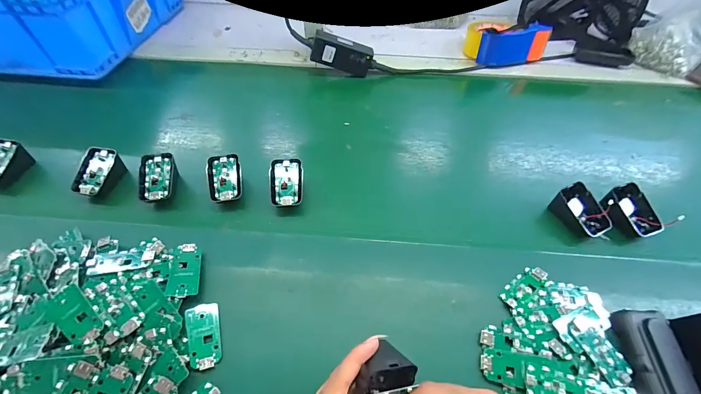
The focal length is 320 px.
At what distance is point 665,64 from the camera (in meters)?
0.645

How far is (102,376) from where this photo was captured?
0.285 metres

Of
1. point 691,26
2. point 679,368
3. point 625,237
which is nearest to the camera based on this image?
point 679,368

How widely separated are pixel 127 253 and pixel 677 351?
0.585 metres

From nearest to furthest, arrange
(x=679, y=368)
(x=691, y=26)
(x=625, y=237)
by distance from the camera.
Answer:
1. (x=679, y=368)
2. (x=625, y=237)
3. (x=691, y=26)

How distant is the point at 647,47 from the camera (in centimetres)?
66.0

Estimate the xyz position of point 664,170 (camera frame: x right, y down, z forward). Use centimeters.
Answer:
(49.5, -4.2, 49.8)

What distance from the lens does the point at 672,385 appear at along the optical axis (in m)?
0.293

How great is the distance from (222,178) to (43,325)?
0.764 feet

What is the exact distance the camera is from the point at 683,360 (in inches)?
11.85

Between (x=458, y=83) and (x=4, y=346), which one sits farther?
(x=458, y=83)

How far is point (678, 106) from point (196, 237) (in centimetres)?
100.4

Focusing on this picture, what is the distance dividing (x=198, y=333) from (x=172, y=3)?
0.846 meters

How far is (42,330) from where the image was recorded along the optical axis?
0.987 feet

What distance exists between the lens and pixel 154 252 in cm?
37.2

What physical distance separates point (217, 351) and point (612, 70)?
0.880m

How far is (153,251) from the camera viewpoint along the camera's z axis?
14.71 inches

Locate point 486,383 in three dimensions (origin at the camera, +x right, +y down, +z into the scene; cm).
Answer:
(13.4, 18.3, 31.0)

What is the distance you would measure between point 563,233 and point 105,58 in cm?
84.9

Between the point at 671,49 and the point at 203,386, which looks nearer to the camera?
the point at 203,386

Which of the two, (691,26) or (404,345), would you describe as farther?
(691,26)

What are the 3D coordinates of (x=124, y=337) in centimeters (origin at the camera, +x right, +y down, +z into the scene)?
(-22.4, 13.9, 31.4)

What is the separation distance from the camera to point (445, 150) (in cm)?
50.9
